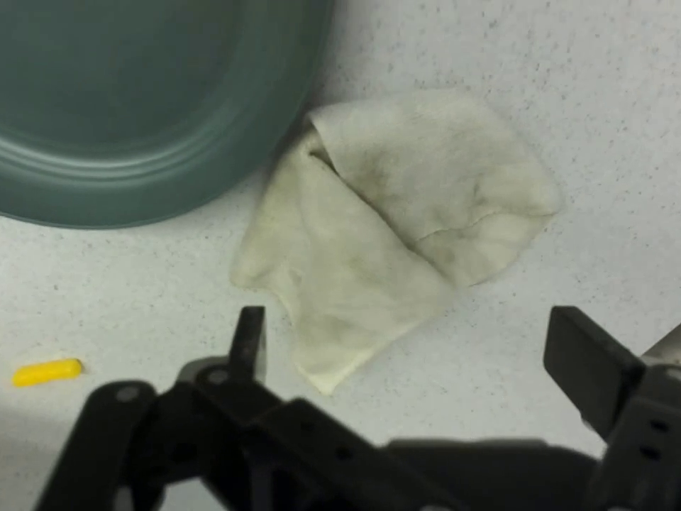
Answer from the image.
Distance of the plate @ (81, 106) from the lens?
266mm
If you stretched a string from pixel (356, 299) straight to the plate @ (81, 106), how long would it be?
184mm
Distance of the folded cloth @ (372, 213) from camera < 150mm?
no
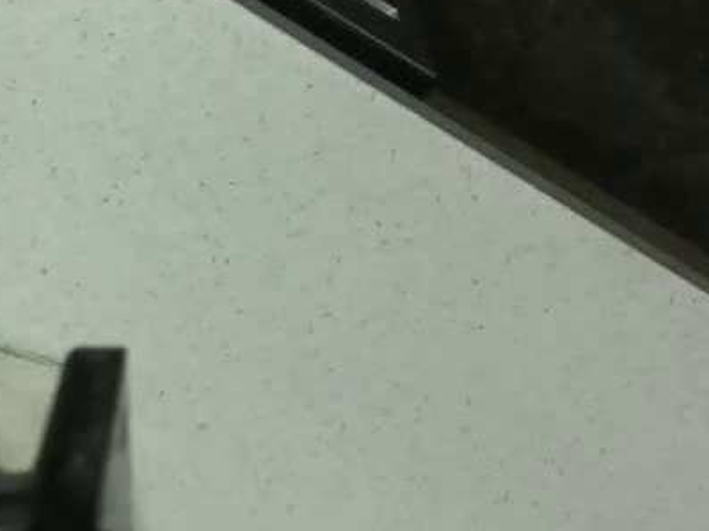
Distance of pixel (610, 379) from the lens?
581mm
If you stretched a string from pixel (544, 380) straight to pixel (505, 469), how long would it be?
47mm
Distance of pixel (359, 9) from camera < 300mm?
no
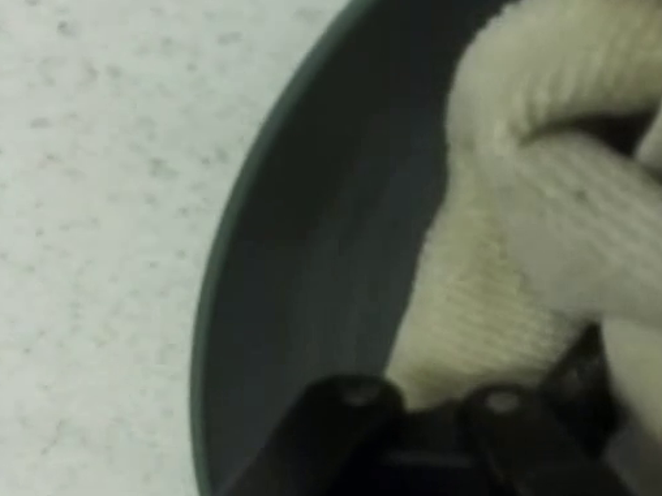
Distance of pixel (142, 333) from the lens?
215mm
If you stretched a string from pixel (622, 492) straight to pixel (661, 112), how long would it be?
50mm
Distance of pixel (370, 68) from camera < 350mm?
yes
